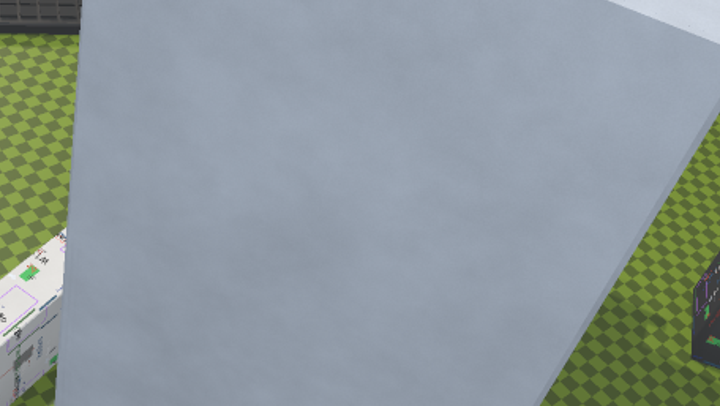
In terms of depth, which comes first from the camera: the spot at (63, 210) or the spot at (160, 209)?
the spot at (160, 209)
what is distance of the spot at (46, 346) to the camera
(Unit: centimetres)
77.3 cm
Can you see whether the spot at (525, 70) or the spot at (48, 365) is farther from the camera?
the spot at (48, 365)
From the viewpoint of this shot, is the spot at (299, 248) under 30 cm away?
no
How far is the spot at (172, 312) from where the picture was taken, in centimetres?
59.6 cm
